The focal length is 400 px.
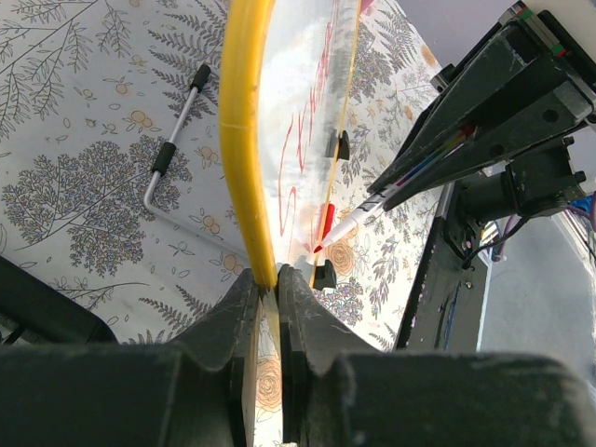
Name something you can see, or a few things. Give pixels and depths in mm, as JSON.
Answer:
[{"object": "floral cloth", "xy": [22, 112], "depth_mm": 247}, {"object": "L-shaped metal rod", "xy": [165, 155], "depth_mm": 300}, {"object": "marker", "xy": [359, 216], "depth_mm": 273}, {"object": "whiteboard", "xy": [242, 141], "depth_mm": 78}]

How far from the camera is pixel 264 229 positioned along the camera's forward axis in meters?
0.097

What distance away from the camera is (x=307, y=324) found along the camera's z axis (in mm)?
87

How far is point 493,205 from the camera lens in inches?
22.36

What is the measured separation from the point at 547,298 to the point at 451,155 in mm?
617

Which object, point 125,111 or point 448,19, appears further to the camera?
point 448,19

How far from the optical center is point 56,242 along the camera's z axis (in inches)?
9.38

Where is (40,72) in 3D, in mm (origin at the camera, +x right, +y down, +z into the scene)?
(-175, -103, 262)

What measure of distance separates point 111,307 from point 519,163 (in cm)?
50.4

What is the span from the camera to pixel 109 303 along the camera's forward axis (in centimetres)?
24.8

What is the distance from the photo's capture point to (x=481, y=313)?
0.549 m

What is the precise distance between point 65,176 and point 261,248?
21.1 cm

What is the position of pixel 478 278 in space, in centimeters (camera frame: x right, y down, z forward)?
(25.2, 7.8, 57.0)

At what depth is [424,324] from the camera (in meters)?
0.461

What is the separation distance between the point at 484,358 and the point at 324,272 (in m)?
0.301

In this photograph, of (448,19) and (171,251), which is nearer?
(171,251)

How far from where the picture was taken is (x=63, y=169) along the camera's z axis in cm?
25.4

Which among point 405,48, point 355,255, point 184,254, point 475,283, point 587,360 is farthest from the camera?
point 587,360
